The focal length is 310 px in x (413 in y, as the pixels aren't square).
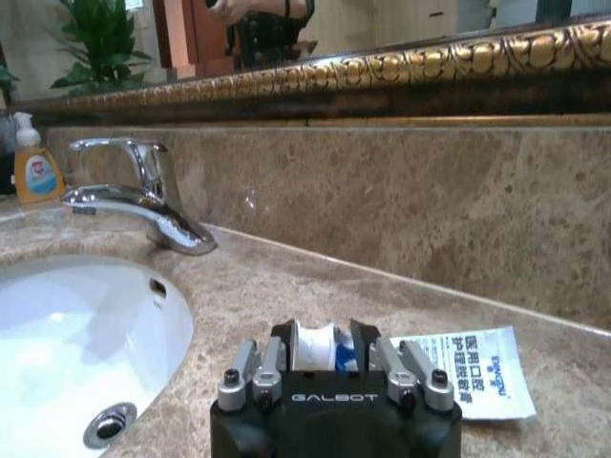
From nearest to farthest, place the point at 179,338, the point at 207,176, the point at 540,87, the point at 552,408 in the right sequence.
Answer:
the point at 552,408 → the point at 540,87 → the point at 179,338 → the point at 207,176

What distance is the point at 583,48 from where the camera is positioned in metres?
0.22

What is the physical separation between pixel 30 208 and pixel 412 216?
0.83 meters

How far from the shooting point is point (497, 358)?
0.20 meters

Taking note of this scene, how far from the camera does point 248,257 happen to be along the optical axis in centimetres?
41.7

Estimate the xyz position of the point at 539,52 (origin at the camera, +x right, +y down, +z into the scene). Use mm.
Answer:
(174, -103, 231)

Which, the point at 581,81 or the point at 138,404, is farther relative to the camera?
the point at 138,404

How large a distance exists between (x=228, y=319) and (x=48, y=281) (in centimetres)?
42.4

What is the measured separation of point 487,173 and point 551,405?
0.483 feet

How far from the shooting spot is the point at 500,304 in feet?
0.95

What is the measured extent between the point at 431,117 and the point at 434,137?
15 millimetres

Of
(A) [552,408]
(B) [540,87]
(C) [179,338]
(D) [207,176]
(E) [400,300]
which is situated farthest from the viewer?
(D) [207,176]

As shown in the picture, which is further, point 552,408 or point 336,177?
point 336,177

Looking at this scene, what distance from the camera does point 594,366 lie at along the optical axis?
22.2cm

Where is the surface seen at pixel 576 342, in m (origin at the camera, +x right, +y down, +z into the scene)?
(0.212, 0.064, 0.243)

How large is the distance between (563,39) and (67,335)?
0.69 meters

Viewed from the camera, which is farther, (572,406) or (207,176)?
(207,176)

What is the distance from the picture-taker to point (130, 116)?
2.025 ft

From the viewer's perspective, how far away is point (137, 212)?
416mm

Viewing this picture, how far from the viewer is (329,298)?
12.70 inches

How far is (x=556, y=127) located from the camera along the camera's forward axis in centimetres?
24.4

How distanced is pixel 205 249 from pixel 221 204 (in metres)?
0.08

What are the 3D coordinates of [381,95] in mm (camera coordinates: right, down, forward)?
(75, -106, 315)
